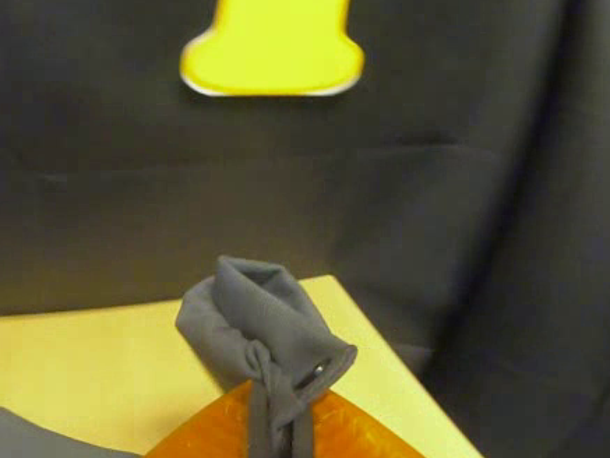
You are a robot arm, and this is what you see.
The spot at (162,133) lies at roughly 243 millimeters from the camera.
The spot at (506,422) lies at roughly 555 millimeters from the camera.
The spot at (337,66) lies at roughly 250 millimeters from the camera.
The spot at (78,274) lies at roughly 311 millimeters from the camera.
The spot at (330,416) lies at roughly 115 millimeters from the camera.
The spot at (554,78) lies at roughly 335 millimeters from the camera.
